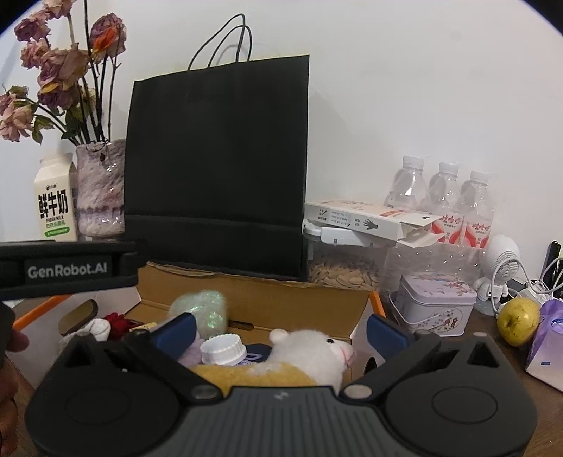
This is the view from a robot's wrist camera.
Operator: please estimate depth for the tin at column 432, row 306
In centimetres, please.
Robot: 28.2 cm
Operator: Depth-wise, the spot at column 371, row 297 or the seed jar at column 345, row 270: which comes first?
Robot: the spot at column 371, row 297
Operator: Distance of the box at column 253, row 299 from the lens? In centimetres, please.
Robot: 30.0 cm
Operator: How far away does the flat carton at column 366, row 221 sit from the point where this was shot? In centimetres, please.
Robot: 27.2 cm
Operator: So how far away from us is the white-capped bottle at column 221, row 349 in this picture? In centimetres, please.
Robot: 20.9 cm
